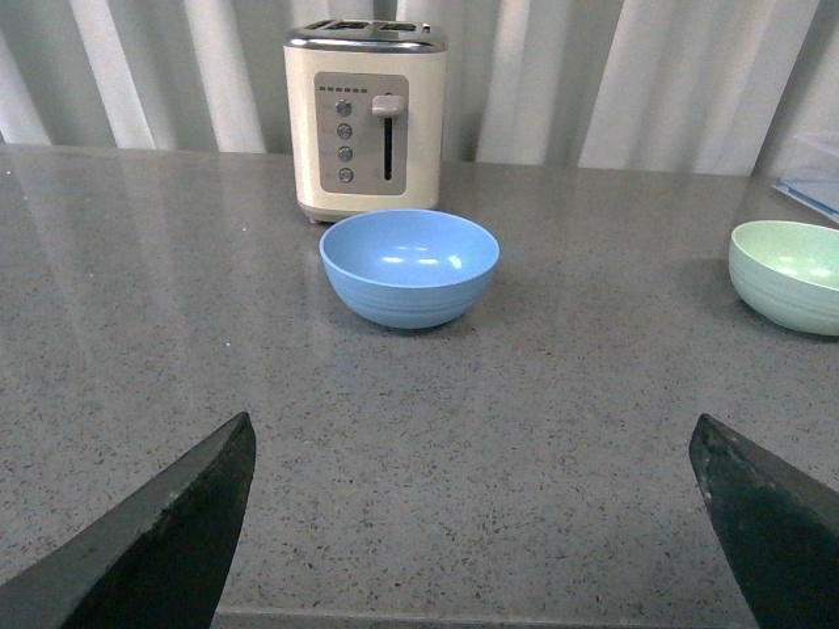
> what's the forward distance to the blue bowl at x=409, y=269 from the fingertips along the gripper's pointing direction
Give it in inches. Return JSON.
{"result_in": 13.1}
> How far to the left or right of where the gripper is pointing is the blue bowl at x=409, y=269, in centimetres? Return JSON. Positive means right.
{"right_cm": -1.6}
